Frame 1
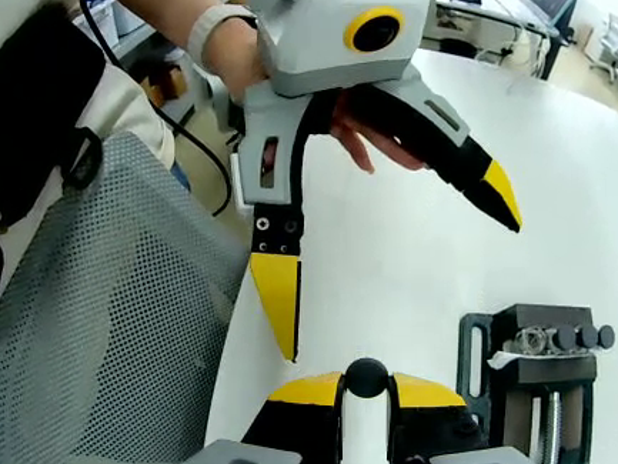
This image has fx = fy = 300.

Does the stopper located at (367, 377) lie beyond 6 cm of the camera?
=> Yes.
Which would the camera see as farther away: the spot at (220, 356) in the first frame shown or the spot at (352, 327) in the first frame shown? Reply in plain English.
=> The farther one is the spot at (220, 356) in the first frame shown.
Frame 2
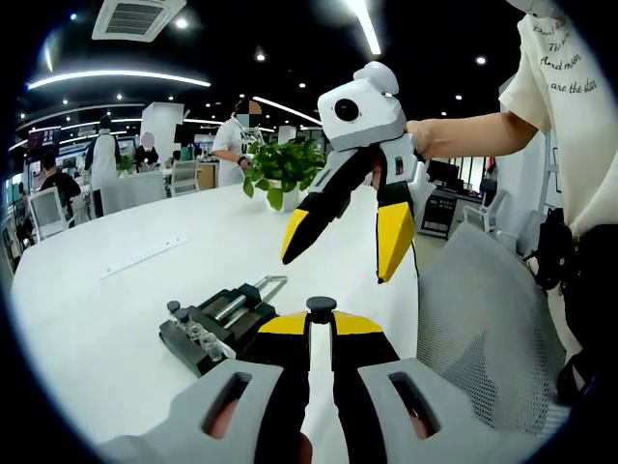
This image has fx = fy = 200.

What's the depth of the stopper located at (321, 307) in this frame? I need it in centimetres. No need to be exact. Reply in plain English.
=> The depth is 12 cm.
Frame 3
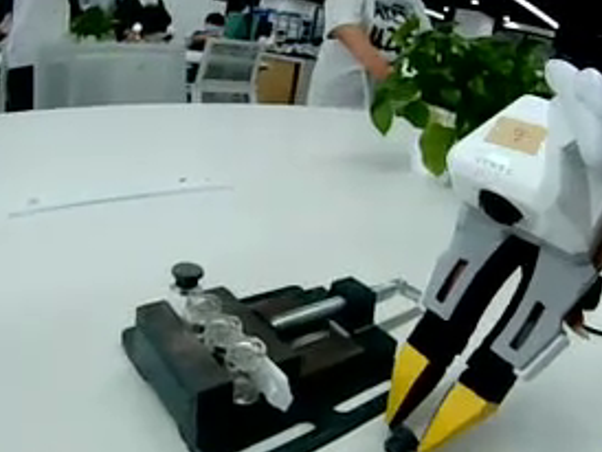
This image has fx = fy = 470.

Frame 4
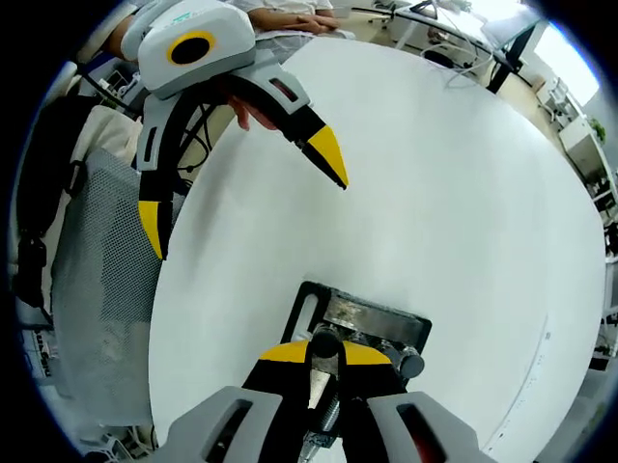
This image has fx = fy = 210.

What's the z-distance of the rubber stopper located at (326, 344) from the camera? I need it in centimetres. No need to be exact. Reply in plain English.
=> Depth: 12 cm.
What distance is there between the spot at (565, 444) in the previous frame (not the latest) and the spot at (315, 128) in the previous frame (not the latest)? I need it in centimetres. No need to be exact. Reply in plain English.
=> Around 97 cm.
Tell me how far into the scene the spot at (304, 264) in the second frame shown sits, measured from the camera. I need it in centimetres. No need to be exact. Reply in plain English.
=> 45 cm from the camera.
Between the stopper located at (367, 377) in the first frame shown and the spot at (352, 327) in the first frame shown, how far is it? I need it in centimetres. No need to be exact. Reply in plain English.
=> I get 11 cm.
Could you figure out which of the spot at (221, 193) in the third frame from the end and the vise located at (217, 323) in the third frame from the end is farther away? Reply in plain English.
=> The spot at (221, 193) in the third frame from the end lies farther out.
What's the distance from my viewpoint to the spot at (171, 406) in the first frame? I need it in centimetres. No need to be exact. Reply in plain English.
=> Around 21 cm.
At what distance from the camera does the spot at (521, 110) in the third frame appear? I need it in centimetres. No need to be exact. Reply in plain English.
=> About 18 cm.
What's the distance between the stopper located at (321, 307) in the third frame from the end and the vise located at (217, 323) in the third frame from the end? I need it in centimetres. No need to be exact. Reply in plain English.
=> My estimate is 17 cm.
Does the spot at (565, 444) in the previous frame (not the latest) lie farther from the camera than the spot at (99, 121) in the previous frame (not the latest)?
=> No.
